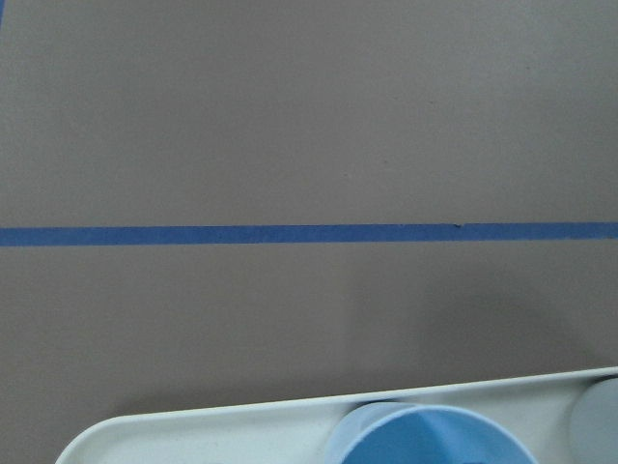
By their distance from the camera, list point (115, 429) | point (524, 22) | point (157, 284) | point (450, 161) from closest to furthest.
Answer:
point (115, 429) < point (157, 284) < point (450, 161) < point (524, 22)

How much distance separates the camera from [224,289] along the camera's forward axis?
23.5cm

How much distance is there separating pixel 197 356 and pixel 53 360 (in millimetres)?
70

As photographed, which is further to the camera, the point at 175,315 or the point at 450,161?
the point at 450,161

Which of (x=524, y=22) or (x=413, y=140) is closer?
(x=413, y=140)

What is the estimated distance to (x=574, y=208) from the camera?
0.258 metres

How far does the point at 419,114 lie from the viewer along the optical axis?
26.6cm

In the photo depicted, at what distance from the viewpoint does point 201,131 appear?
255mm

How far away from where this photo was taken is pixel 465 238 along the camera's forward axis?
250 mm

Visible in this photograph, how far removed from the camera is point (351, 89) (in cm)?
26.7

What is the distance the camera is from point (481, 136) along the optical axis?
0.869ft

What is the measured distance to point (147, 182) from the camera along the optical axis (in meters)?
0.246

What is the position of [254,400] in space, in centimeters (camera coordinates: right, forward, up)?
(-2.7, 22.4, -8.3)

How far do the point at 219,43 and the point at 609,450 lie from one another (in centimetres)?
28.5

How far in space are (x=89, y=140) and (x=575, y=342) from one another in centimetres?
28.6

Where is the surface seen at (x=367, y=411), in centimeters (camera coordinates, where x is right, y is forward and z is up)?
(2.8, 22.0, -8.6)

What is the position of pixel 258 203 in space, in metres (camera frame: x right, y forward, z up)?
(-0.028, 0.247, 0.017)

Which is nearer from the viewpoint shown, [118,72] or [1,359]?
[1,359]

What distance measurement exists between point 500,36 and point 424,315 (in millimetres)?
183

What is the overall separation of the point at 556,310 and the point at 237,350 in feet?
0.564

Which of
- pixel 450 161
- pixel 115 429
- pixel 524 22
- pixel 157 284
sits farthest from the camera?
pixel 524 22

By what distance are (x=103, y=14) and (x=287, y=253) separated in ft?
0.599

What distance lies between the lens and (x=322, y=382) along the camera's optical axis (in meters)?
0.227
